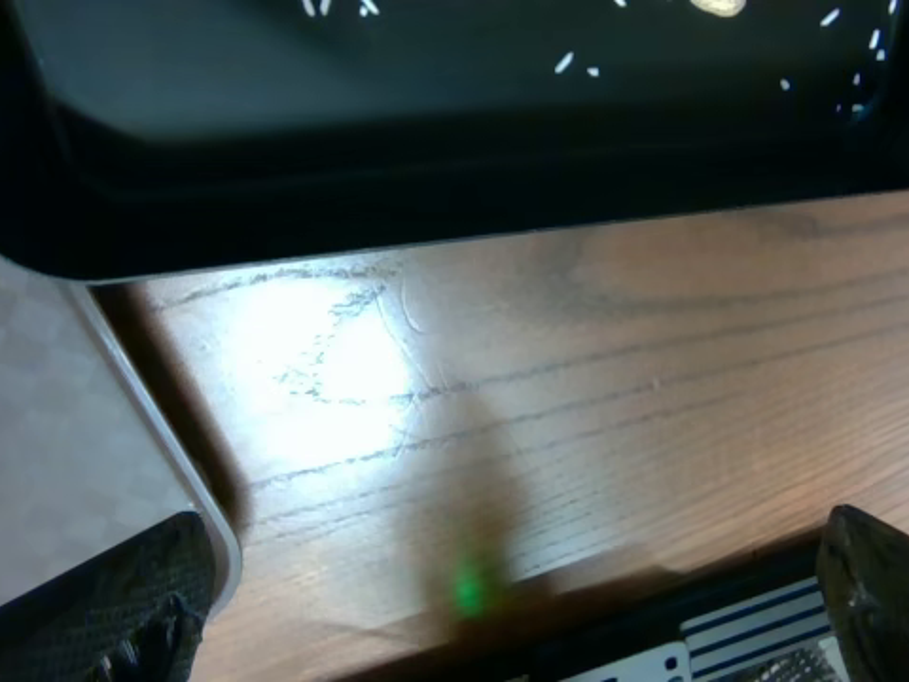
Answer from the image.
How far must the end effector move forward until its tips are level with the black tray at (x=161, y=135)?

To be level with the black tray at (x=161, y=135), the gripper must still advance 10.3 centimeters.

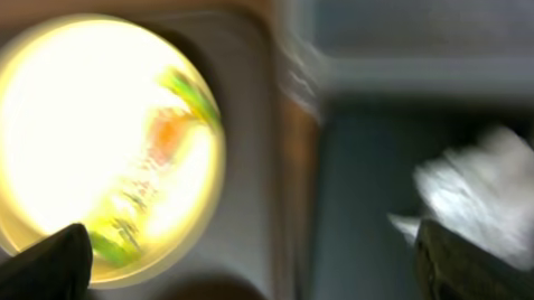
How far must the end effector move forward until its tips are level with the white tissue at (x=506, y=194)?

To be level with the white tissue at (x=506, y=194), the gripper must still advance 12.0 centimeters.

